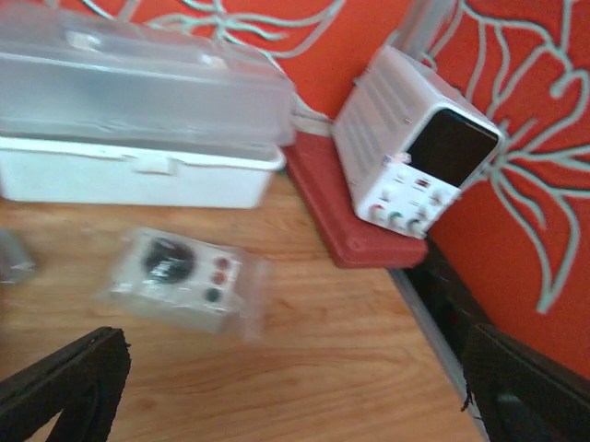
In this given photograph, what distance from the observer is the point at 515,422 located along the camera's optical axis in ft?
0.257

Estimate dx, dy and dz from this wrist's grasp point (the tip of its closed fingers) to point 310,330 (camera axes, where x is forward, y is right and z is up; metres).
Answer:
(0.228, 0.016, -0.067)

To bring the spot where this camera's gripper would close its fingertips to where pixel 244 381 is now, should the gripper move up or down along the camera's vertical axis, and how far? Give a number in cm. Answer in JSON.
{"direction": "down", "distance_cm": 9.0}

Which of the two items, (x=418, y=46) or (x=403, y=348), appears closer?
(x=403, y=348)

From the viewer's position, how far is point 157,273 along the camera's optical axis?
26.0 cm

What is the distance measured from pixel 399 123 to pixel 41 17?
0.337 m

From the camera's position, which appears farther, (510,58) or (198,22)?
(198,22)

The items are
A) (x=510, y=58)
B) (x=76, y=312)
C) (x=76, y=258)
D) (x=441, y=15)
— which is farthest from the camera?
(x=441, y=15)

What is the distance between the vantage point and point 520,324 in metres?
0.369

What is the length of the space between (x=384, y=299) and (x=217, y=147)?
23.4cm

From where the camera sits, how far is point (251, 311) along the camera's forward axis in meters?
0.294

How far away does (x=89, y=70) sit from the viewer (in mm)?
269

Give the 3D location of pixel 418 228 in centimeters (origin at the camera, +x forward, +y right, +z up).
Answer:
(39.3, 14.0, -1.1)

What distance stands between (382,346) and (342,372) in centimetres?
5.5

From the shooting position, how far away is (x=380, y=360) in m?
0.324

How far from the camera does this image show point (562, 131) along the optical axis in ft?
1.118

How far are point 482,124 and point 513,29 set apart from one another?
0.497ft

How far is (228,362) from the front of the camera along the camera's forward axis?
277 mm

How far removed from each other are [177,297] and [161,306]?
14 mm

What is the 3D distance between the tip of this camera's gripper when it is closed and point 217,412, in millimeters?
191

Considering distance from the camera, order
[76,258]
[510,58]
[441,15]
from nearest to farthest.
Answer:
[76,258] → [510,58] → [441,15]

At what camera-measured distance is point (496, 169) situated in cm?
40.1

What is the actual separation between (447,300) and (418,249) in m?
0.066

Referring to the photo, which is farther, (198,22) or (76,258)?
(198,22)

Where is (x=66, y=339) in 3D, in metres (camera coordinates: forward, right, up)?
(0.250, -0.159, -0.085)

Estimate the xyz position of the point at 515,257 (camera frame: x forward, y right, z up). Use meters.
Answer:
(0.376, 0.237, -0.040)

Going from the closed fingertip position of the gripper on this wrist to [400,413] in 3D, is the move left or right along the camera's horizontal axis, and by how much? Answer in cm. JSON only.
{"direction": "right", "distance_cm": 8.9}
